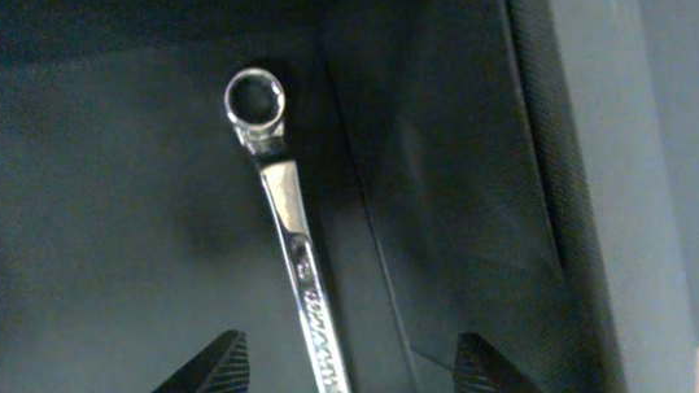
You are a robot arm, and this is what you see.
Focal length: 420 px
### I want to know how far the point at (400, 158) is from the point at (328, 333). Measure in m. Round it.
About 0.06 meters.

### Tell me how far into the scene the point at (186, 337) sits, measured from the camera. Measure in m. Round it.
About 0.13 meters.

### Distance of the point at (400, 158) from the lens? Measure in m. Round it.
About 0.12 meters.

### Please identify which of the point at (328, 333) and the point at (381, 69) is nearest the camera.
The point at (381, 69).

